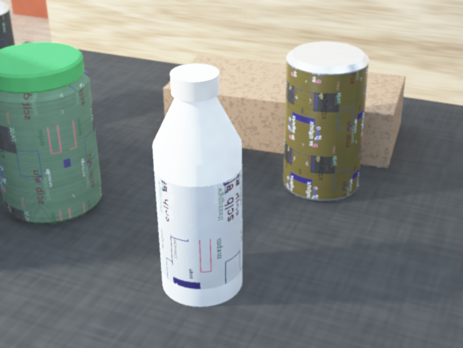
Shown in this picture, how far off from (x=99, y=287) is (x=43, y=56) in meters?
0.18

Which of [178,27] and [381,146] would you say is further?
[178,27]

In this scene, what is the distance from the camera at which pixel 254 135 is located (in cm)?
70.1

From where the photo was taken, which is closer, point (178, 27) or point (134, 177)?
point (134, 177)

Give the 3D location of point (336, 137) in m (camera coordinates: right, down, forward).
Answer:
(0.084, -0.029, 0.590)

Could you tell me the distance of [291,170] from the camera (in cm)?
62.2

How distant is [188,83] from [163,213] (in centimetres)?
9.3

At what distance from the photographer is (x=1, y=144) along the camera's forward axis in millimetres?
566

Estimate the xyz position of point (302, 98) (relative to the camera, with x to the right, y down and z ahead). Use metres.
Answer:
(0.056, -0.059, 0.582)

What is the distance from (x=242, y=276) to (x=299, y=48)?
0.642 ft

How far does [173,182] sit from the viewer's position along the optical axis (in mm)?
463

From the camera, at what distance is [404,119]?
30.15 inches

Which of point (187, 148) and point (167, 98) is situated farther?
point (167, 98)

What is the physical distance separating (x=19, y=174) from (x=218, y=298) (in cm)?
18.9

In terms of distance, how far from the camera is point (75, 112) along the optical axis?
562mm

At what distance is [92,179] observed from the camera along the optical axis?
601mm

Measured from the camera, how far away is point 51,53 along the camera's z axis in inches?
22.56
